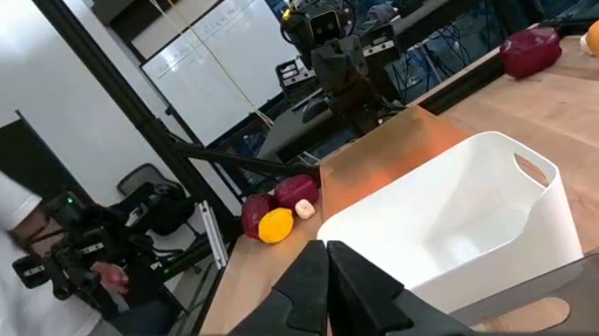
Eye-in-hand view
What is the remaining forward travel for the fingers to reach the white bin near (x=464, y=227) (cm)?
=> 25.7 cm
How far to the left or right of where the gripper is pointing is the white bin (cm)?
=> 16.0 cm to the right
